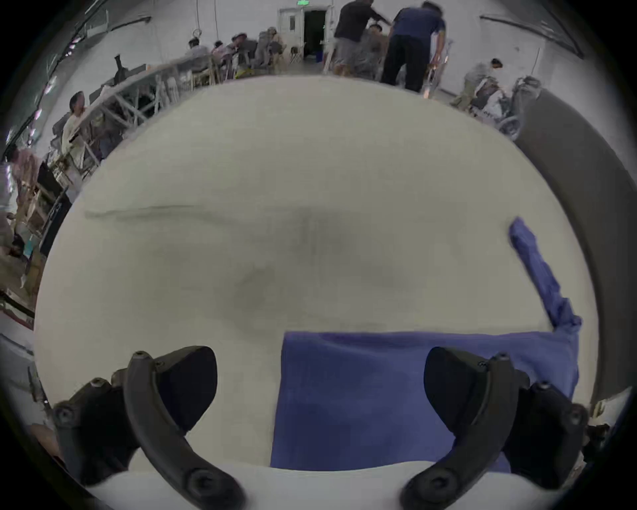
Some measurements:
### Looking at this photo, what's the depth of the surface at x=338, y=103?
It's roughly 39.6cm from the lens.

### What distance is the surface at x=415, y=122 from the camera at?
I'd estimate 37.9cm.

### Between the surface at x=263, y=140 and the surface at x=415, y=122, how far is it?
Roughly 39.9cm.

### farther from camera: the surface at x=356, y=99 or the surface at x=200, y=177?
The surface at x=356, y=99, it's more distant.

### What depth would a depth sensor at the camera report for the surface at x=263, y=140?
About 28.1cm.

